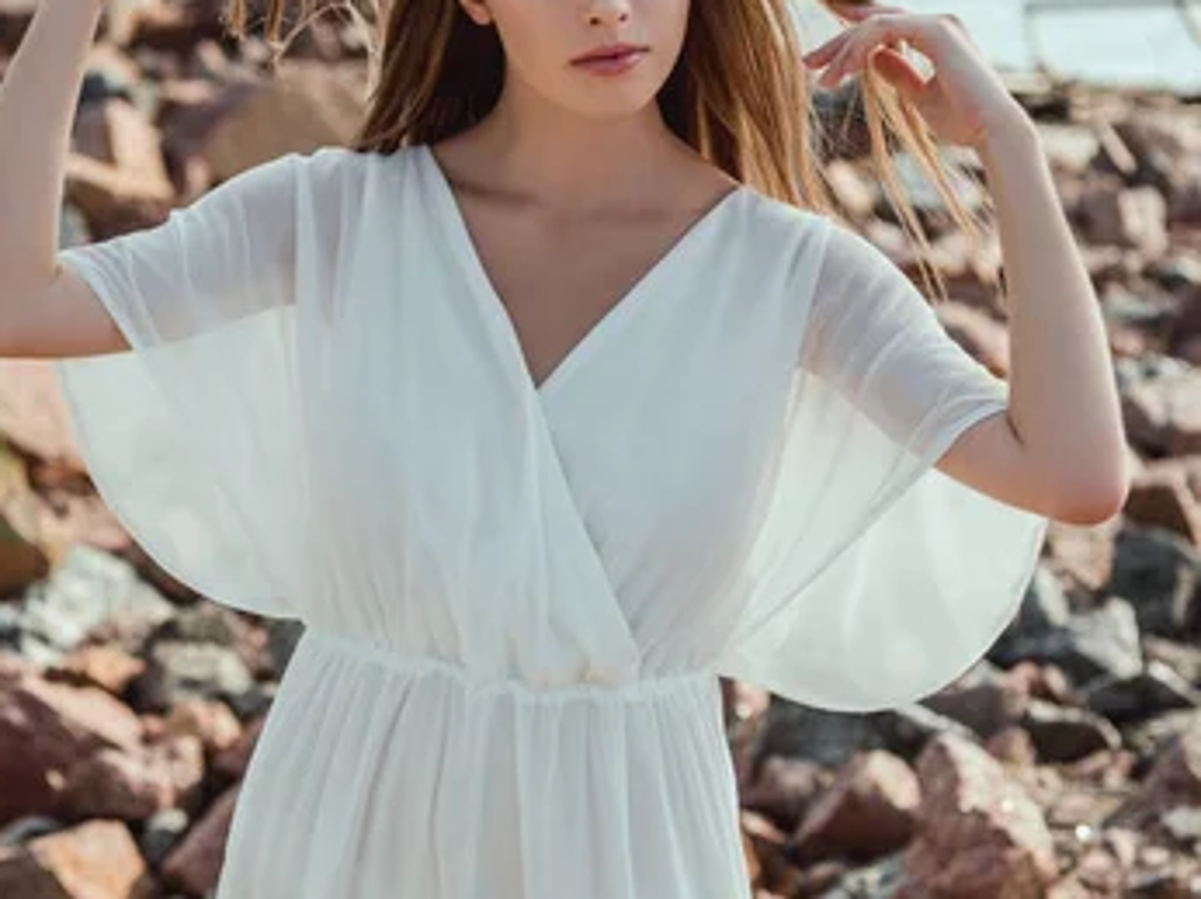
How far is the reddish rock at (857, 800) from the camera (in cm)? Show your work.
Endpoints: (796, 829), (915, 829)
Physical size ≈ 18.9 cm
Size in pixels = 915 - 796 = 119 px
Focal length ≈ 3560 px
Distance = focal length × physical size / size in pixels = 3560 × 18.9 / 119 = 565.4 cm
